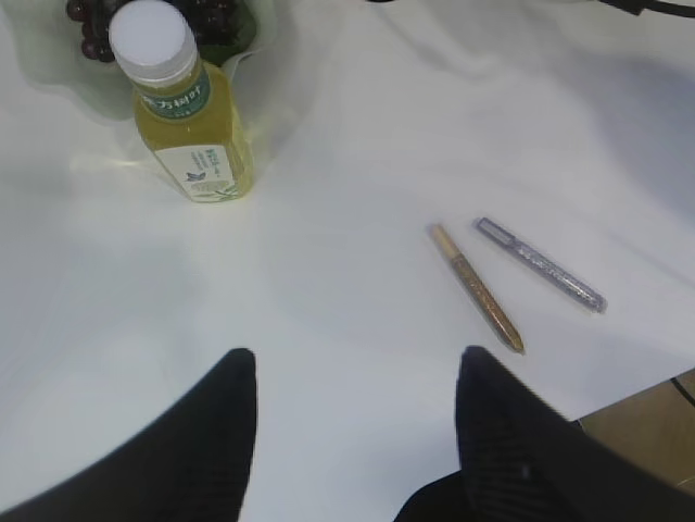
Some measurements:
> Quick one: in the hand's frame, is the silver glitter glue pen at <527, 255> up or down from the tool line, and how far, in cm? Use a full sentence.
The up/down offset of the silver glitter glue pen at <527, 255> from the tool axis, in the gripper's frame, is 10.4 centimetres down.
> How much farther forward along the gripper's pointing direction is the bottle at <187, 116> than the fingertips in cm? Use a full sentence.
The forward distance from the fingertips along the approach axis to the bottle at <187, 116> is 22.1 centimetres.
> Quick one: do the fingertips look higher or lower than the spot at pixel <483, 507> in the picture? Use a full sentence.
In the picture, the fingertips appear higher than the spot at pixel <483, 507>.
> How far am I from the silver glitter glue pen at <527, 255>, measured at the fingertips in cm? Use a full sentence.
The straight-line distance between the gripper tips and the silver glitter glue pen at <527, 255> is 37.7 centimetres.
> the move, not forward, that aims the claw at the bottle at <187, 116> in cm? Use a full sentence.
Aiming the tool tip at the bottle at <187, 116> without moving forward requires 9.9 centimetres to the left and 2.9 centimetres up.
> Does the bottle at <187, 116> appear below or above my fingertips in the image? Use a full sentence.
The bottle at <187, 116> appears above the fingertips in the image.
